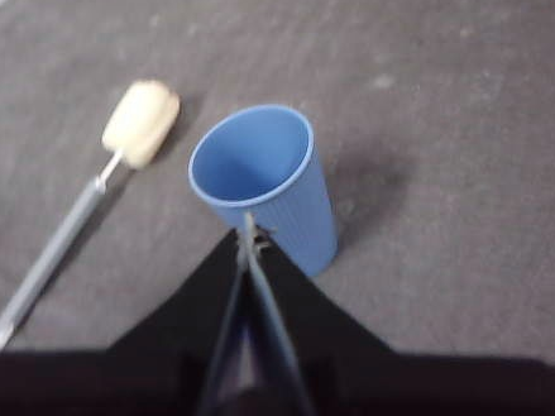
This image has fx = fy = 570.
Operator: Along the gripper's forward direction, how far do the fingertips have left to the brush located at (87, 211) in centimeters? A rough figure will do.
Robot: 34
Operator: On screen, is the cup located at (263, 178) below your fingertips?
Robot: no
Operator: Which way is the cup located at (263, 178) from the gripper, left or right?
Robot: right
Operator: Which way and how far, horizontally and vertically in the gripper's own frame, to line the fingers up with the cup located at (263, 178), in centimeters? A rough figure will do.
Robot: right by 1 / down by 11
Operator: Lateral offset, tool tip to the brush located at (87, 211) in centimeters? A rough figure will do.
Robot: left by 14
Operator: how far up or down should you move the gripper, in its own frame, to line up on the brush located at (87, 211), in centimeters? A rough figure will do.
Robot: down by 18
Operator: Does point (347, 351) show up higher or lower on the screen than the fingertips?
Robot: lower
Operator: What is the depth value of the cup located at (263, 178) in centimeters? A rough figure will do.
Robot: 41
